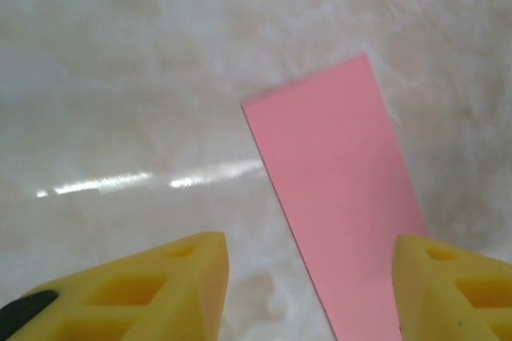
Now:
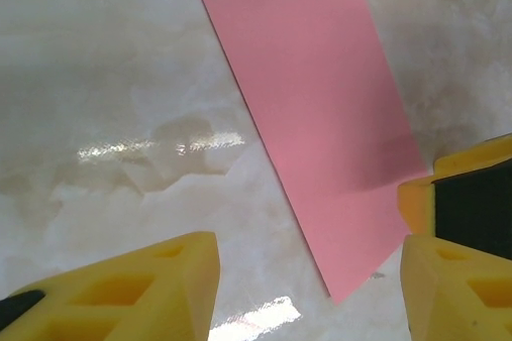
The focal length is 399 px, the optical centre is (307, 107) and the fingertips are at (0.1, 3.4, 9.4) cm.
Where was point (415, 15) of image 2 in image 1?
[435, 139]
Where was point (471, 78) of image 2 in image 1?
[482, 186]
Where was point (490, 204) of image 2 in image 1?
out of view
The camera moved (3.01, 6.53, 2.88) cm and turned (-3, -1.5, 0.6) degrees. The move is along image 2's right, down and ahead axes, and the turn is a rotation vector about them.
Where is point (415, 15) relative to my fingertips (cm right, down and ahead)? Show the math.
In image 1: (435, 139)
Lens distortion: small
With the camera's turn undone = (435, 139) rotated by (3, 1.5, -0.6) degrees = (446, 117)
Disparity in y = 117 - 15 = 102 px
Pixels from centre = 117 - 107 = 10 px
Depth = (focal length · move down - pixels from centre · move ahead) / disparity = (399 · 6.53 - 10 · 2.88) / 102 = (2605.47 - 28.8) / 102 = 2576.67 / 102 = 25.3 cm
Right of the camera = (x - centre x) · depth / focal length = (415 - 307) · 25.3 / 399 = 6.8 cm
Down from the camera = (y - centre y) · depth / focal length = (15 - 107) · 25.3 / 399 = -5.8 cm
Offset = (right, down, depth) - fingertips = (6.8, -5.8, 25.3) - (0.1, 3.4, 9.4) = (6.7, -9.2, 15.9) cm
Between the fingers? no
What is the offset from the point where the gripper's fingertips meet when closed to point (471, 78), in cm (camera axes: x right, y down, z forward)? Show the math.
In image 1: (482, 186)
Lens distortion: small
With the camera's turn undone = (482, 186) rotated by (3, 1.5, -0.6) degrees = (494, 163)
Disparity in y = 163 - 78 = 85 px
Pixels from centre = 163 - 107 = 56 px
Depth = (focal length · move down - pixels from centre · move ahead) / disparity = (399 · 6.53 - 56 · 2.88) / 85 = (2605.47 - 161.28) / 85 = 2444.19 / 85 = 28.8 cm
Right of the camera = (x - centre x) · depth / focal length = (471 - 307) · 28.8 / 399 = 11.8 cm
Down from the camera = (y - centre y) · depth / focal length = (78 - 107) · 28.8 / 399 = -2.1 cm
Offset = (right, down, depth) - fingertips = (11.8, -2.1, 28.8) - (0.1, 3.4, 9.4) = (11.7, -5.5, 19.4) cm
Between the fingers? no
